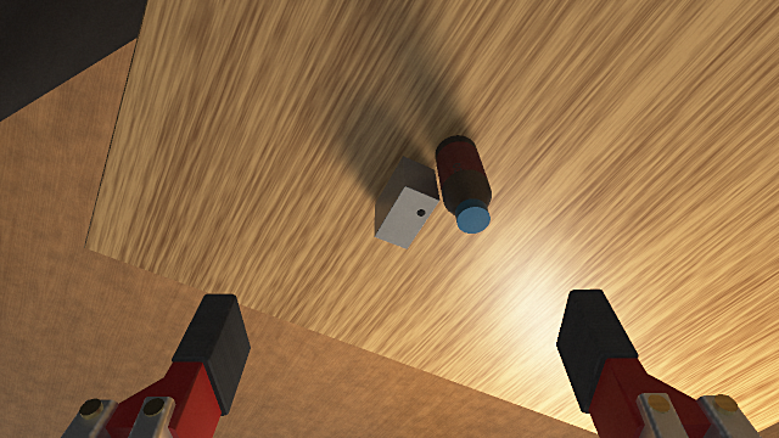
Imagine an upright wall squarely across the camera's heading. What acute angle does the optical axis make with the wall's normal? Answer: 54 degrees
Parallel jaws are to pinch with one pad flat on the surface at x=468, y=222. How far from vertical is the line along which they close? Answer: 0 degrees
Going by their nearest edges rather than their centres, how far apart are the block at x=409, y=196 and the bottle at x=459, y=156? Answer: 0.6 centimeters
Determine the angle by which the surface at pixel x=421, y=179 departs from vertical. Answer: 0 degrees
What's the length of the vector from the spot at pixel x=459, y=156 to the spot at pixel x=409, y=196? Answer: 6.4 centimeters
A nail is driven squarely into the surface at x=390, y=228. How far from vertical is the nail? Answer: 1 degree
